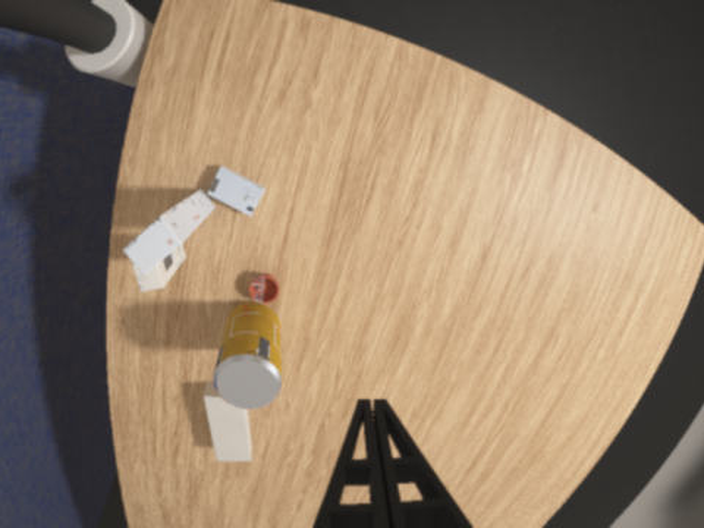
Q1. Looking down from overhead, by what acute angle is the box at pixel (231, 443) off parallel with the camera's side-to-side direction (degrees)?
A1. 86

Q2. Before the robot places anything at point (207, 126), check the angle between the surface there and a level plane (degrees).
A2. 0

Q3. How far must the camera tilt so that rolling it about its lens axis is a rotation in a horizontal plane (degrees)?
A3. 22

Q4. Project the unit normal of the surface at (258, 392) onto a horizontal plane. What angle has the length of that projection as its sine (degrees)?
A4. 0

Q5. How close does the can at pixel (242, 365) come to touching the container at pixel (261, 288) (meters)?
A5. 0.005

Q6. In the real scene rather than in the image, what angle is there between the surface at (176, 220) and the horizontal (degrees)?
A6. 90

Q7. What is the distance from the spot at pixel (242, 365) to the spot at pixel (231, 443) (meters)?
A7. 0.219

